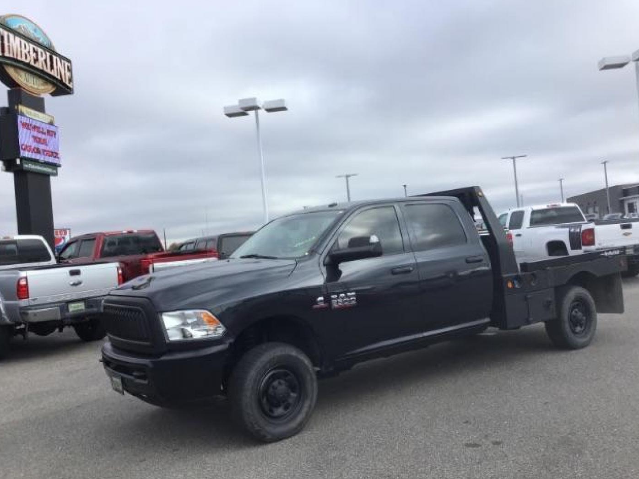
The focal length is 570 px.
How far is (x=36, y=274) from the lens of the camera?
8362mm

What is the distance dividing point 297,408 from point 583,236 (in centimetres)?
941

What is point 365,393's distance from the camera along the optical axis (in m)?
5.68

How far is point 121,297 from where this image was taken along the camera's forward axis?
4.71m

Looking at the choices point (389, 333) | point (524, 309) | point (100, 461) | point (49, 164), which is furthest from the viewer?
point (49, 164)

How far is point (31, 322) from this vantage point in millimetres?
8644

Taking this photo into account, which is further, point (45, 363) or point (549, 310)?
point (45, 363)

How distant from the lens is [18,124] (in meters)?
16.3

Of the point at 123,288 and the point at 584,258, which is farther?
the point at 584,258

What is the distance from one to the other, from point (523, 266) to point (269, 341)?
3.33 m

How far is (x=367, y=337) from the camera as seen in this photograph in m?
5.12

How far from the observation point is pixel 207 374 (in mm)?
4259

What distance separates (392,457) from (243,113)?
62.2 ft

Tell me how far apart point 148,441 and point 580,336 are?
16.9ft

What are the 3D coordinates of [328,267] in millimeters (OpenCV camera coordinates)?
(82, 246, 4965)

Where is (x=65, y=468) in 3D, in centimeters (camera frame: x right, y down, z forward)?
(-190, 171, 427)

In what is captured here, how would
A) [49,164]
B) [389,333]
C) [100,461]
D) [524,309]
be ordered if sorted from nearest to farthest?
[100,461], [389,333], [524,309], [49,164]

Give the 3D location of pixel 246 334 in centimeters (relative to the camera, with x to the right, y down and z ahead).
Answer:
(-60, 78, 469)

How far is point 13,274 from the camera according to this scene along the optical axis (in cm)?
833

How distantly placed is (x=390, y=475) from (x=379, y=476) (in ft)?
0.25

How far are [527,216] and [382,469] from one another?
12.1 metres

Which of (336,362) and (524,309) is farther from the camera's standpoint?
(524,309)

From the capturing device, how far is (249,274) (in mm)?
4648
